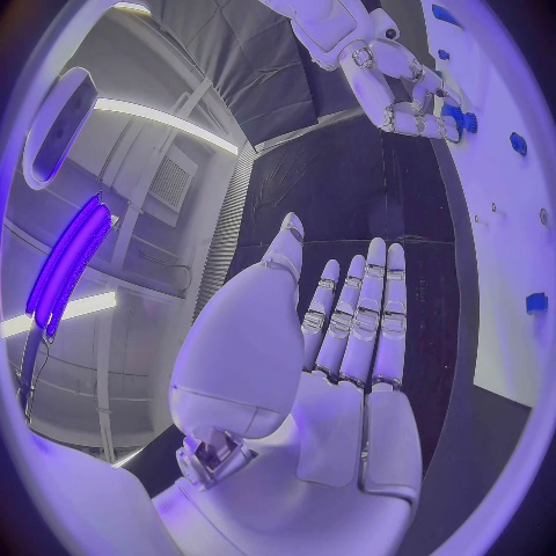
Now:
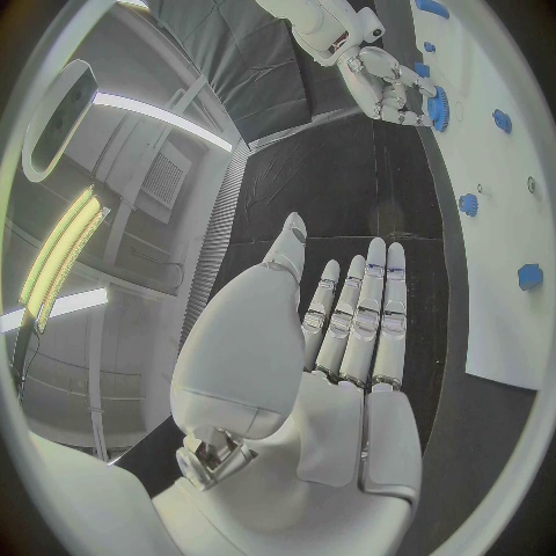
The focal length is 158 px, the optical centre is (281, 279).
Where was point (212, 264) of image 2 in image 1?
[220, 267]
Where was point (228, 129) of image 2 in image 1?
[234, 131]
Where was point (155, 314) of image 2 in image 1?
[163, 316]
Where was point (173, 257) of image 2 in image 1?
[180, 260]
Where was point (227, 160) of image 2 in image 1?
[233, 162]
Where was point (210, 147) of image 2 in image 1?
[216, 150]
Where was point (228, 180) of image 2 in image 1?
[235, 182]
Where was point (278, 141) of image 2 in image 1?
[284, 144]
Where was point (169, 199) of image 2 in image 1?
[176, 203]
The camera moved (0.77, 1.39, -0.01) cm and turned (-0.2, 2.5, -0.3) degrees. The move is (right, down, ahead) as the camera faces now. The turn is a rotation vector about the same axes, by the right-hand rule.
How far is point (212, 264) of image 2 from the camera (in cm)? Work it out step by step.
Match in image 1: (220, 267)
Lens distortion: small
Without the rotation = (220, 267) rotated by (0.2, -2.5, 0.3) degrees = (212, 266)
Shift in y = 266 - 264 = 2 px, too small to triangulate
Estimated depth ≈ 141.5 cm
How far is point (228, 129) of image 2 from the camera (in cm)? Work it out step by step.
Match in image 1: (234, 131)
Lens distortion: too large to triangulate
Estimated depth ≈ 203.1 cm
